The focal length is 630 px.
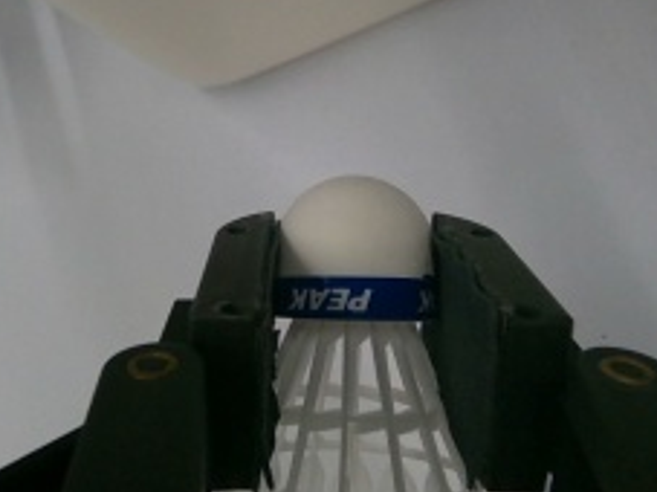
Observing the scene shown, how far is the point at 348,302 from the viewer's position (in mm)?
85

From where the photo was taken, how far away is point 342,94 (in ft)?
0.778

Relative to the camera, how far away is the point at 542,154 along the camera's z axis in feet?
0.723

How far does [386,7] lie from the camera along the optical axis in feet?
0.705

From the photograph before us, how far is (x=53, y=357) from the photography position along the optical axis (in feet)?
0.836

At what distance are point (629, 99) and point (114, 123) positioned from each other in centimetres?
19.5

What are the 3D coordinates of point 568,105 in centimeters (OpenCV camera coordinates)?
(8.2, -4.9, 22.0)

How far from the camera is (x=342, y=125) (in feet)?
0.775

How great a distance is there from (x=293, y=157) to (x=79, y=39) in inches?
4.46

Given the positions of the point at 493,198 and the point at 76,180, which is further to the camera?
the point at 76,180

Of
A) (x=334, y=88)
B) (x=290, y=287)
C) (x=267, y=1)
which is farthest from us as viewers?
(x=334, y=88)

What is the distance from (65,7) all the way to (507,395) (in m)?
0.148

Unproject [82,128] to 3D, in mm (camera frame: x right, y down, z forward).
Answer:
(-105, -50, 260)

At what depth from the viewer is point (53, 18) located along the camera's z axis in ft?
0.879

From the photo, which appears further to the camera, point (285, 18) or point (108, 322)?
point (108, 322)

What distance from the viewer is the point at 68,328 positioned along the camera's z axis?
0.835 feet

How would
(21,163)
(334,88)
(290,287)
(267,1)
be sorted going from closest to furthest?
(290,287)
(267,1)
(334,88)
(21,163)

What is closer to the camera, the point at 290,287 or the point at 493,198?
the point at 290,287

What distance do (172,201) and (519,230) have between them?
0.431 ft

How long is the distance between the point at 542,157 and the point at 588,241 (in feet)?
0.105

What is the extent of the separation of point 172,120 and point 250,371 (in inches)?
7.91

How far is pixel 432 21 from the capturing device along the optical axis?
9.12 inches

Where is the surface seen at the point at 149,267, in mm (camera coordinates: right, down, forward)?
(-72, 9, 249)
